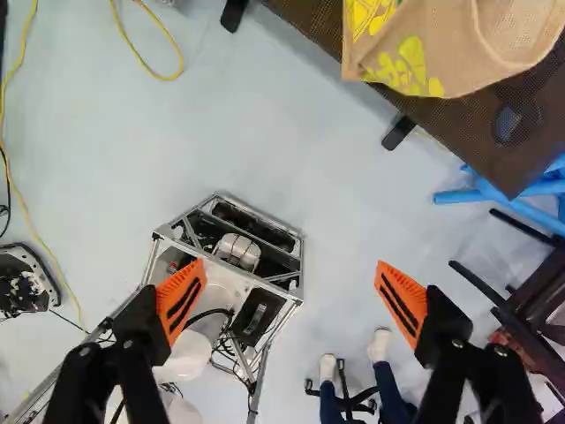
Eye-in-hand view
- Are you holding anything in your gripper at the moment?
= No, there is nothing between my gripper fingers.
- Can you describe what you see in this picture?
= Your two orange-tipped gripper fingers are over a pale floor, with a metal-framed machine below, a tan bag with yellow designs on a brown mesh surface at the top, and a person's legs and feet near the bottom.
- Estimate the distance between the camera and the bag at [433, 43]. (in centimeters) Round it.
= 18
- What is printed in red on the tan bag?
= The print is yellow, not red.
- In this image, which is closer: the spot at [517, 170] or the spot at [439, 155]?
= spot at [517, 170]
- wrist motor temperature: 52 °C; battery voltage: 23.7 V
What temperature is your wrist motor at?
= My wrist motor is at 52 °C.
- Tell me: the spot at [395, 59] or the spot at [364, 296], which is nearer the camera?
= spot at [395, 59]
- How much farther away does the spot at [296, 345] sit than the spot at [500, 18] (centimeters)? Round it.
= 145
